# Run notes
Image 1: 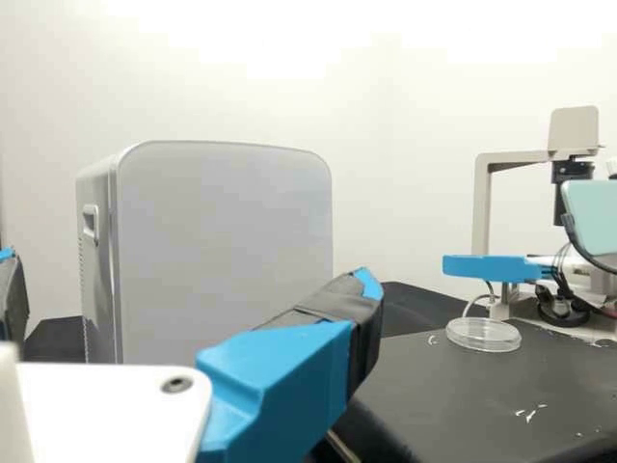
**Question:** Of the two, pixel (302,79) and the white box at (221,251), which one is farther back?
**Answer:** Farther: pixel (302,79)

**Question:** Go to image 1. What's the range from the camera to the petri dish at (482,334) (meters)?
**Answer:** The camera is 0.587 meters from the petri dish at (482,334).

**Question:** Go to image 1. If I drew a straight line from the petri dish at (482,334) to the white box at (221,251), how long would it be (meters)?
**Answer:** approx 0.368 meters

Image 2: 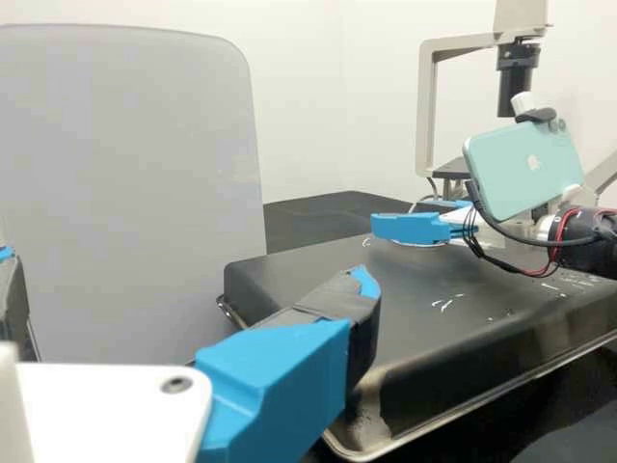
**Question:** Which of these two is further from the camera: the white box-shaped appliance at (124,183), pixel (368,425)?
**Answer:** The white box-shaped appliance at (124,183) is more distant.

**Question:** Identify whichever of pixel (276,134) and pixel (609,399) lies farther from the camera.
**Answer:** The farther one is pixel (276,134).

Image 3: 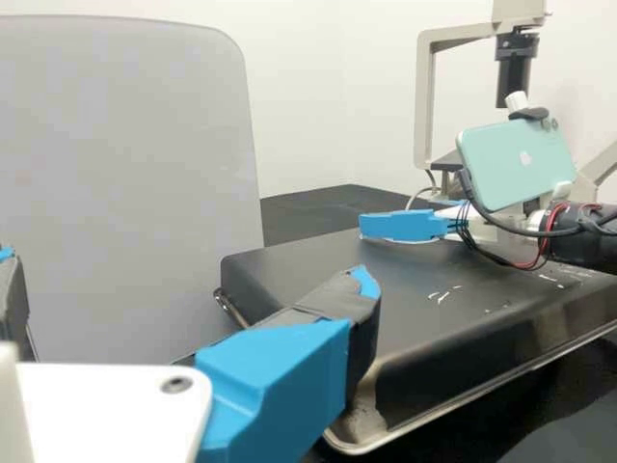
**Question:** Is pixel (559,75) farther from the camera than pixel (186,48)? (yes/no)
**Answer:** Yes.

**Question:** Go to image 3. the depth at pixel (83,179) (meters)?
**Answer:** 0.418 meters.

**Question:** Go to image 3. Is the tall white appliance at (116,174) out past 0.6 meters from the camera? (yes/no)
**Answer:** No.

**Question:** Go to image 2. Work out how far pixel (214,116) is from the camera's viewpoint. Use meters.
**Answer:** Close to 0.481 meters.

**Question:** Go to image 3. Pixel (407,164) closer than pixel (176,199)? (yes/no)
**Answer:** No.

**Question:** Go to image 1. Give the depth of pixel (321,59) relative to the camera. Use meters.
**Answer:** Depth: 1.440 meters.

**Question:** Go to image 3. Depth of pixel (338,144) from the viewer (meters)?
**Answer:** I'd estimate 1.514 meters.

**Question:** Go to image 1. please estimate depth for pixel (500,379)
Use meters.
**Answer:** Estimated at 0.463 meters.

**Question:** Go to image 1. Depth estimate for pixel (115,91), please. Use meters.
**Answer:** 1.197 meters or so.

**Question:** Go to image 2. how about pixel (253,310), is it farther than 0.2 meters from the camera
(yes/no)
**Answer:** Yes.

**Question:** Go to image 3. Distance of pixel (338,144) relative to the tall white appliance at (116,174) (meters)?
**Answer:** Roughly 1.149 meters in a straight line.

